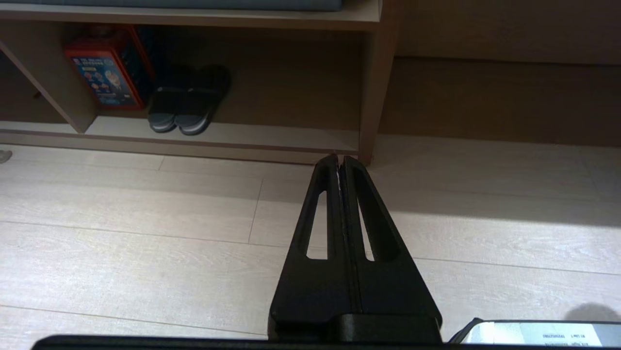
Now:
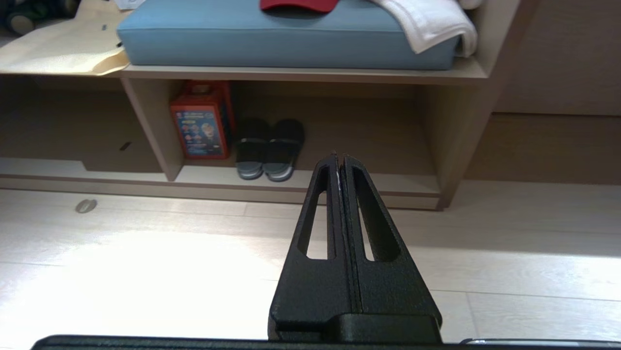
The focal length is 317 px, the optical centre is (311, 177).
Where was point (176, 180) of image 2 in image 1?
[87, 132]
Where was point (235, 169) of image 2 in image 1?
[147, 121]
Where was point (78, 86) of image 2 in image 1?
out of view
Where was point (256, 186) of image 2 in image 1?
[170, 140]
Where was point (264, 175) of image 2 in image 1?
[177, 128]
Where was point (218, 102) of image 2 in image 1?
[117, 47]
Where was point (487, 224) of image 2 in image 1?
[409, 184]
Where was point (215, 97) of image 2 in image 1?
[113, 42]
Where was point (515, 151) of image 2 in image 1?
[462, 103]
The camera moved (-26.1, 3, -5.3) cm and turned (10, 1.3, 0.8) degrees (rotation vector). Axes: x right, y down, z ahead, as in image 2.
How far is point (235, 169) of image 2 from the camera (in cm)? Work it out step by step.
Match in image 1: (147, 121)
Lens distortion: small
Corrected for the turn = (147, 121) rotated by (-10, -1.3, -0.8) degrees = (140, 179)
Shift in x = 140 - 235 = -95 px
Pixels from centre = 140 - 311 = -171 px
Depth = (focal length · move right - pixels from centre · move ahead) / shift = (317 · (-26.1) - (-171) · (-5.3)) / (-95) = (-8273.7 - 906.3) / (-95) = -9180 / (-95) = 96.6 cm
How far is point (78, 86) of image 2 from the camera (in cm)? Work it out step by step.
Match in image 1: out of view, so can't triangulate
Estimated depth ≈ 129.6 cm
